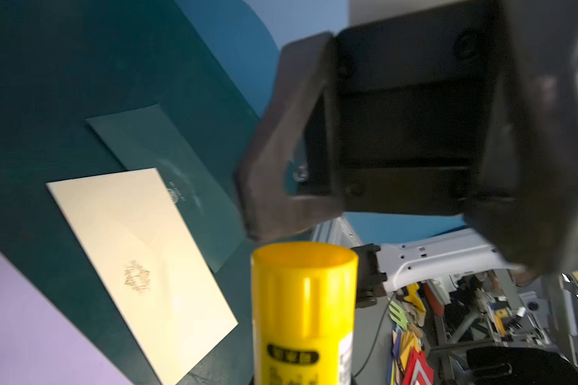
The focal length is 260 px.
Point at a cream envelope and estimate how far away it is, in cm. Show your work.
Location: (121, 213)
Edges: (100, 175), (203, 356)
Size in pixels = sqrt((203 - 100)^2 + (356 - 175)^2) = 208 px
True size: about 21.8 cm
Depth = focal length * true size / size in pixels = 260 * 21.8 / 208 = 27.2 cm
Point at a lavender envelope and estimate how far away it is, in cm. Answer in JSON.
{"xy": [24, 377], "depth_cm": 18.9}
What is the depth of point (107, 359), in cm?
22.9
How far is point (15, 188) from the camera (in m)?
0.222
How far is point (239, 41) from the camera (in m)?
0.528
